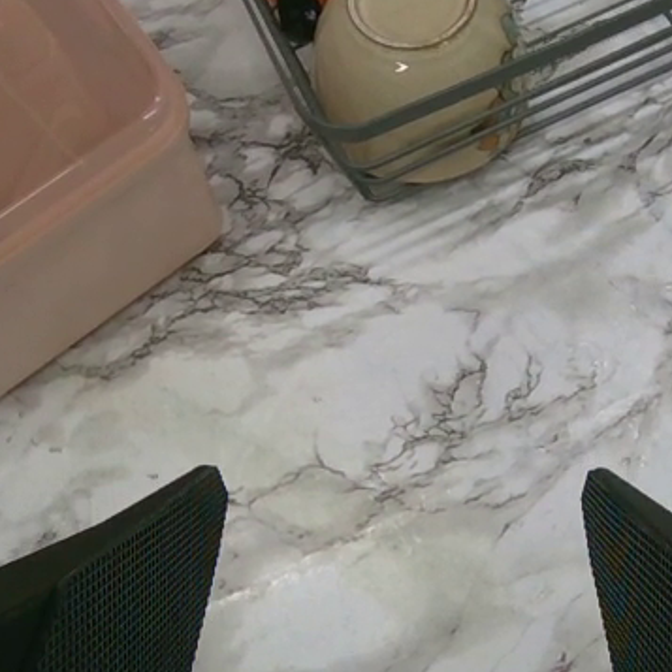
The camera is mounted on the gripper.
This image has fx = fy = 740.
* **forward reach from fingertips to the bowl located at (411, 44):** 9.5 in
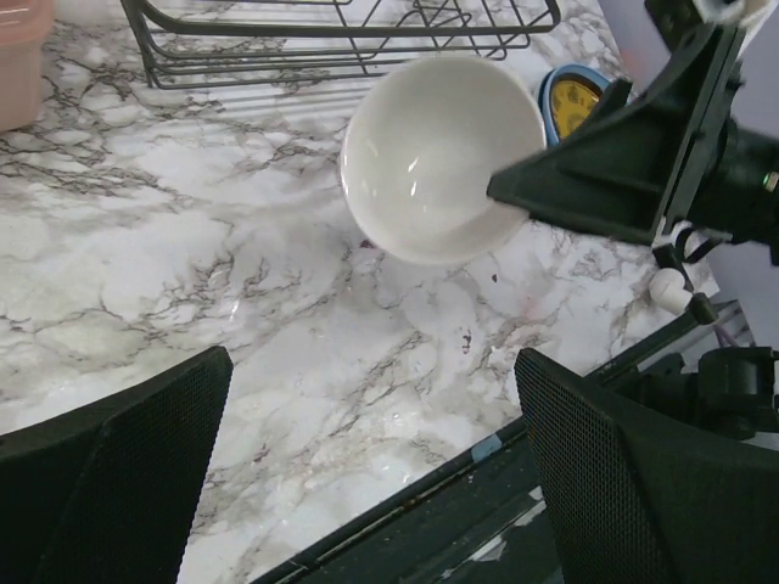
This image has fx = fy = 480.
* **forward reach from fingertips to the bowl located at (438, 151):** 6.7 in
